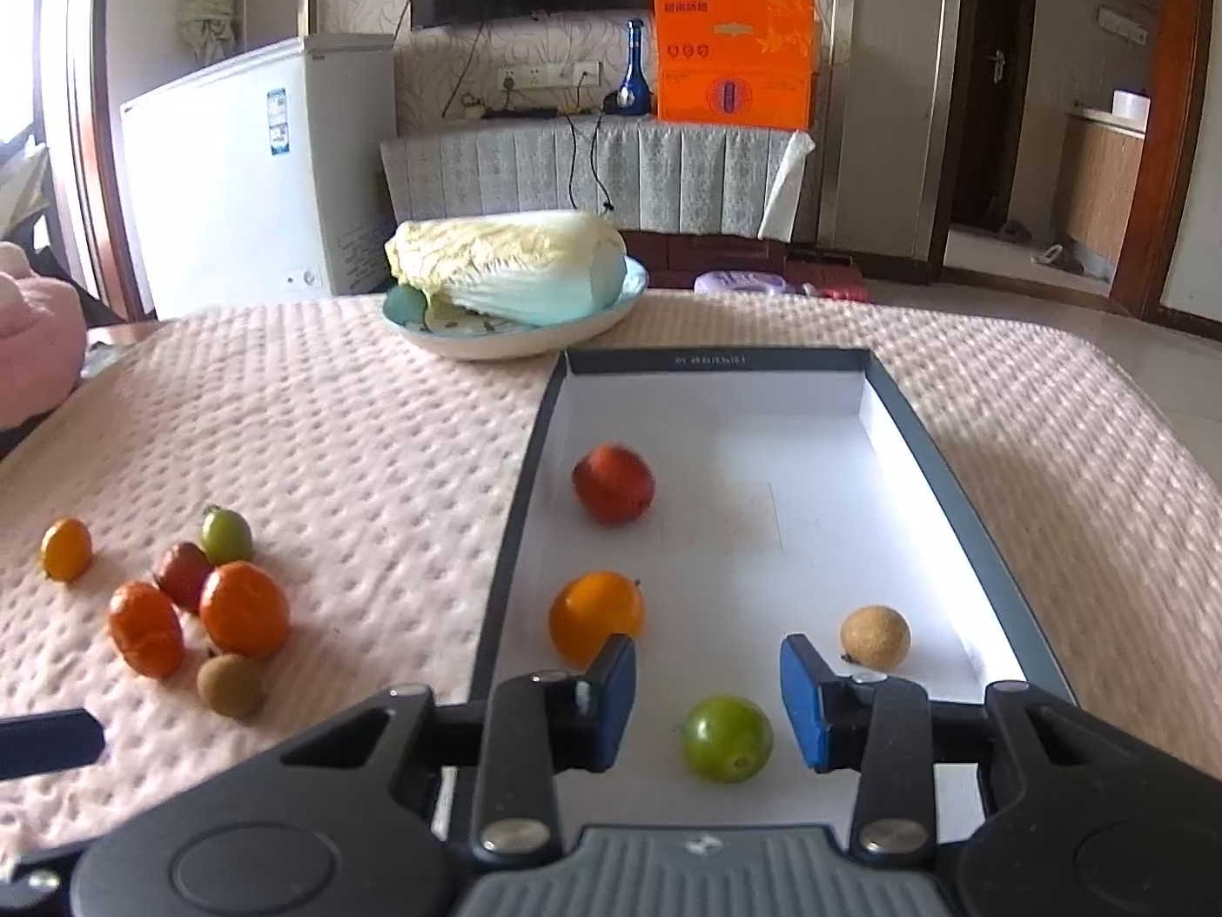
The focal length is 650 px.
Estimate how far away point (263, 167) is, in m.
1.316
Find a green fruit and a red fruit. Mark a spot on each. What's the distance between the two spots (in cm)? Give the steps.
Green fruit: at (728, 737), depth ≈ 17.4 cm
Red fruit: at (611, 481), depth ≈ 26.8 cm
Offset in the image plane ≈ 8.7 cm
Depth offset = 26.8 − 17.4 = 9.4 cm
Straight-line distance = √(offset in the image plane² + depth offset²) = √(8.7² + 9.4²) = 12.8 cm
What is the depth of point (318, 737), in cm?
6.8
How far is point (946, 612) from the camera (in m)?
0.245
